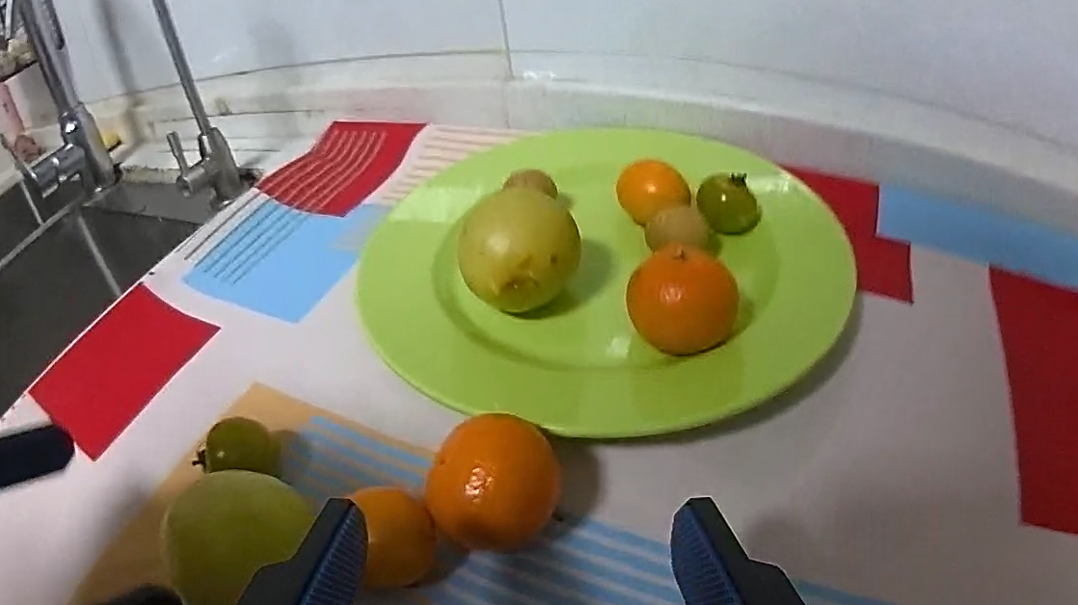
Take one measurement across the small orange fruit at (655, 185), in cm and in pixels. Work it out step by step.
True size ≈ 3.2 cm
Edges: (619, 204), (680, 173)
Apparent size = √((680 − 619)² + (204 − 173)²) = 68 px
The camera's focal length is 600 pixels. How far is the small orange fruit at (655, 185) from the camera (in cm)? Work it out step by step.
Depth = focal length × true size ÷ apparent size = 600 × 3.2 ÷ 68 = 28.2 cm
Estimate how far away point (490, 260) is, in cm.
22.4
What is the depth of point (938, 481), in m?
0.165
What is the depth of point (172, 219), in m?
0.438
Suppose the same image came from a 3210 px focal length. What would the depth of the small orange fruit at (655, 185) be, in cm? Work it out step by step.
Depth = focal length × true size ÷ apparent size = 3210 × 3.2 ÷ 68 = 151.1 cm
